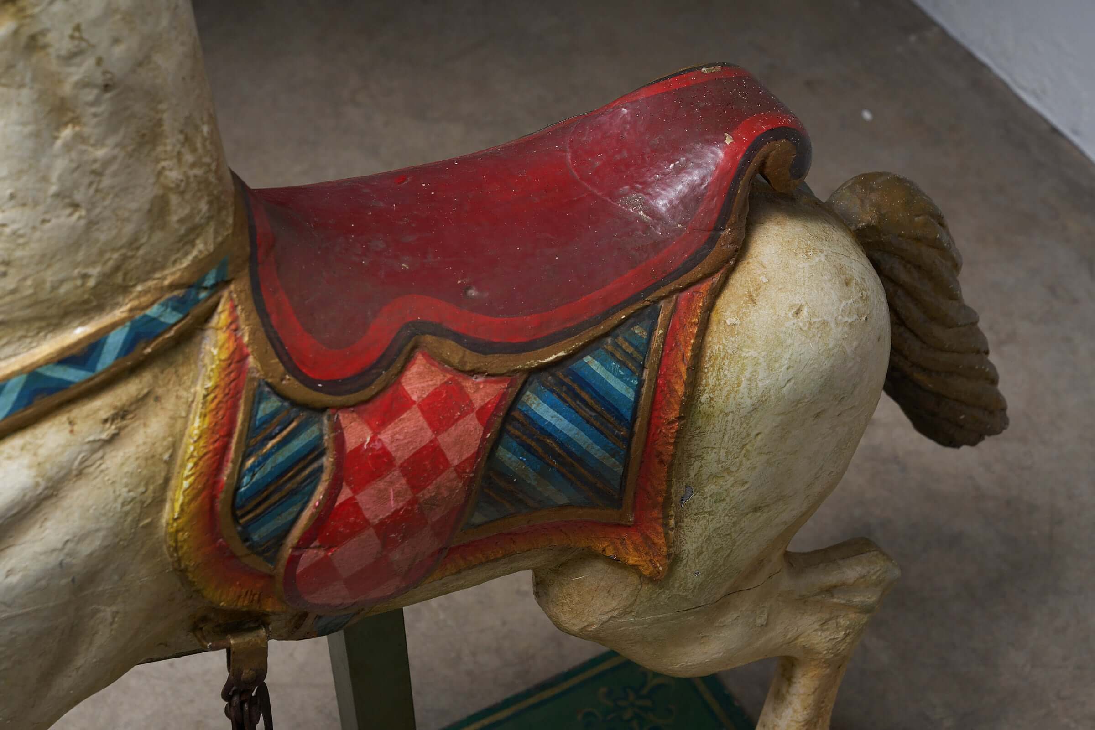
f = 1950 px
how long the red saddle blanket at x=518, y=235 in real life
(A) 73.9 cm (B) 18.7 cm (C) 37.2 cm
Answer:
(C) 37.2 cm
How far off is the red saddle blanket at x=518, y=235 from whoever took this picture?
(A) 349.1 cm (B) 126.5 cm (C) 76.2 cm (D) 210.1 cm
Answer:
(B) 126.5 cm
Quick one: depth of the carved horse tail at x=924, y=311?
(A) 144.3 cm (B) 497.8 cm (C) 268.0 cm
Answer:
(A) 144.3 cm
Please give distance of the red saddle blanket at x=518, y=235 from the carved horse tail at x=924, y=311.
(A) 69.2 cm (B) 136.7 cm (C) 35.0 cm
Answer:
(C) 35.0 cm
